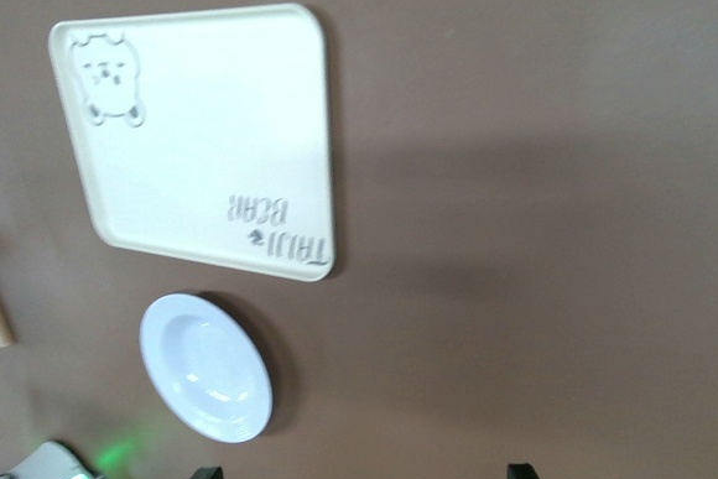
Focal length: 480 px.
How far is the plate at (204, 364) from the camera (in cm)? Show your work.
Actual size: about 21.6 cm
Edges: (163, 297), (248, 438)
Size in the image = sqrt((248 - 163)^2 + (438 - 297)^2) = 165 px
Distance from the camera = focal length * actual size / size in the image = 480 * 21.6 / 165 = 62.8 cm
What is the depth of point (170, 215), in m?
0.59
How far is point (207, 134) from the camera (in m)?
0.52
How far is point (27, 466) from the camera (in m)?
0.92
